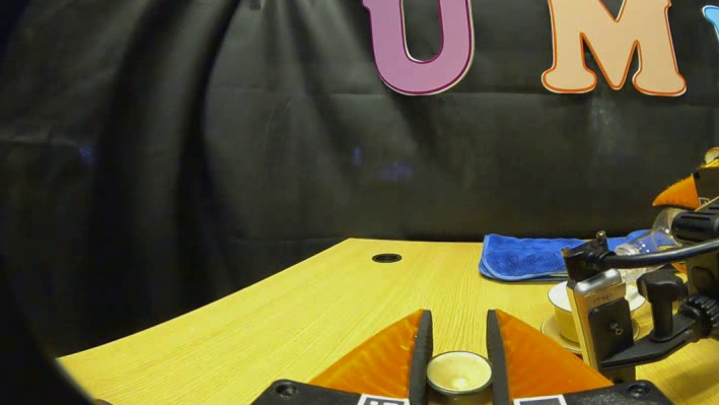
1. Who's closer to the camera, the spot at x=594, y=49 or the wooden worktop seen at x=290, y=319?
The wooden worktop seen at x=290, y=319
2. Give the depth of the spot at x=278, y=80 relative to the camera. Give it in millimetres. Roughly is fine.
665 mm
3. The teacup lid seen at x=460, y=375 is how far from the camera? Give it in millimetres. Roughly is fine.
101 mm
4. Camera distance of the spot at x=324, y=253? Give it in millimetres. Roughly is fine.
641 mm
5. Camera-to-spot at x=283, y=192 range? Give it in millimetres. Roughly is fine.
709 mm
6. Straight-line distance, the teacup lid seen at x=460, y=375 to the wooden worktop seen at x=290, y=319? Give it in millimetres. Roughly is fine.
280 mm
